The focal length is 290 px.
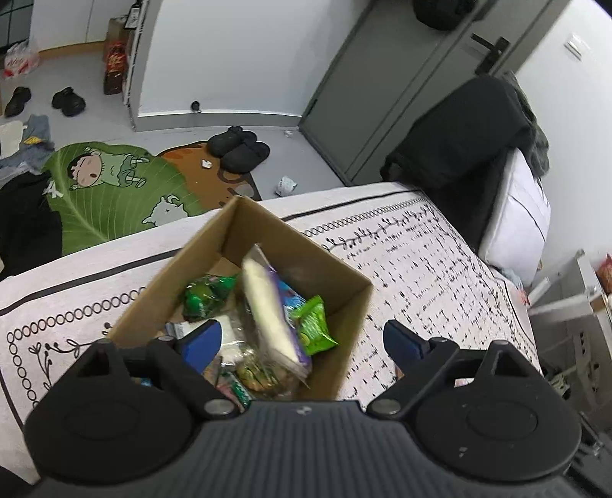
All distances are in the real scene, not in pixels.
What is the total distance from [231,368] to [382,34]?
4.630 ft

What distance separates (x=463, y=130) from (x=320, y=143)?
40.96 inches

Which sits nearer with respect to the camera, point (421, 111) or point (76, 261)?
point (76, 261)

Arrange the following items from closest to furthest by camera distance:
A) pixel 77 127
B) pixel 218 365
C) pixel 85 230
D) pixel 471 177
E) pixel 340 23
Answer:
pixel 218 365 < pixel 471 177 < pixel 85 230 < pixel 77 127 < pixel 340 23

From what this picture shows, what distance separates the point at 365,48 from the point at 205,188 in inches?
39.27

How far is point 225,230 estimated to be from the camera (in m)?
0.265

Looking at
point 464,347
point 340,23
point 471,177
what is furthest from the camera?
point 340,23

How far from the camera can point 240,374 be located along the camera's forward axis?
235 millimetres

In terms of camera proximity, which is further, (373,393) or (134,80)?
(134,80)

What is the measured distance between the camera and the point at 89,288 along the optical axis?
0.216 meters

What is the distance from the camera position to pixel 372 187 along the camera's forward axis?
0.531m

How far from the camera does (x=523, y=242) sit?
545 millimetres

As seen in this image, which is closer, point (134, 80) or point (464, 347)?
point (464, 347)

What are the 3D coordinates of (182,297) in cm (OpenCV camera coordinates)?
(-11.3, 3.9, 24.8)

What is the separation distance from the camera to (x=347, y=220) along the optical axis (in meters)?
0.429

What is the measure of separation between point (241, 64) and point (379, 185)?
3.007 ft

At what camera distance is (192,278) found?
0.822 ft

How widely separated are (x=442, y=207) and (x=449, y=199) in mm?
26

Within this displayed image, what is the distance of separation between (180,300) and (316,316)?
12.9 cm

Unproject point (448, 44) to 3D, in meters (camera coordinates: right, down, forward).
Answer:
(0.581, -0.842, 0.789)

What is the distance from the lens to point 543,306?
22.01 inches

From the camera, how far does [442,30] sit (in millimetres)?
771

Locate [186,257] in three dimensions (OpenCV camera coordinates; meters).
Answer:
(-0.089, 0.002, 0.204)
